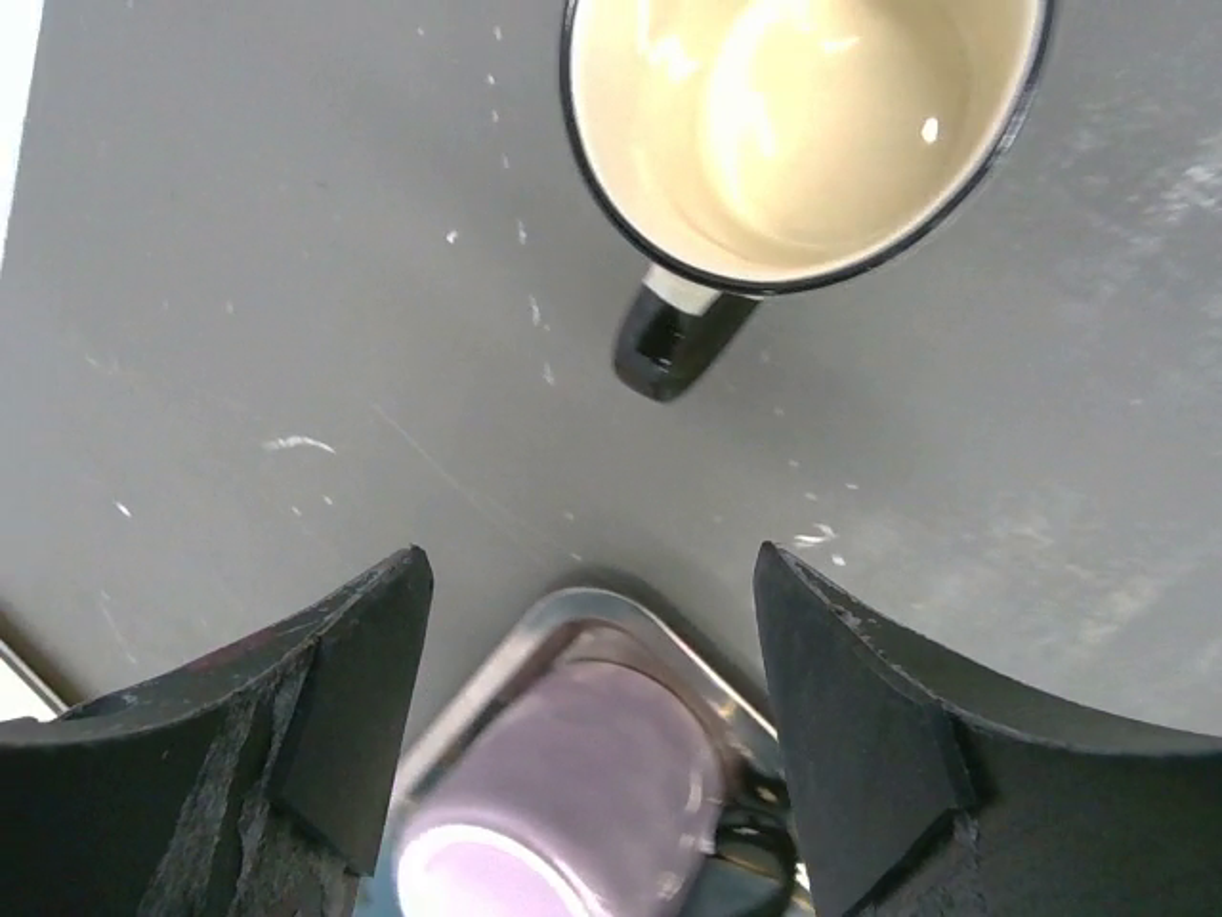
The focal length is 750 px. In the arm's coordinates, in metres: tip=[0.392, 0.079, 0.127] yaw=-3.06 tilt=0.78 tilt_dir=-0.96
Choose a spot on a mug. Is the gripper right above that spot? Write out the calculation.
Mug: pixel (770, 144)
Spot straight below the gripper: (745, 460)
Error right in the image ≈ 0.004 m
Error up in the image ≈ 0.096 m
Image right, in the arm's axes = (cos(yaw), sin(yaw)) = (cos(-3.06), sin(-3.06)) = (-0.997, -0.082)
Image up, in the arm's axes = (-sin(yaw), cos(yaw)) = (0.082, -0.997)
Move = error right × image right + error up × image up = 0.004 × (-0.997, -0.082) + 0.096 × (0.082, -0.997) = (0.004, -0.096) m
New position = tip + move = (0.392, 0.079) + (0.004, -0.096) = (0.396, -0.017) m
Distance to move = √(0.004² + (-0.096)²) = 0.096 m
Lined up (within 0.02 m)? 0.096 ≥ 0.02, so no
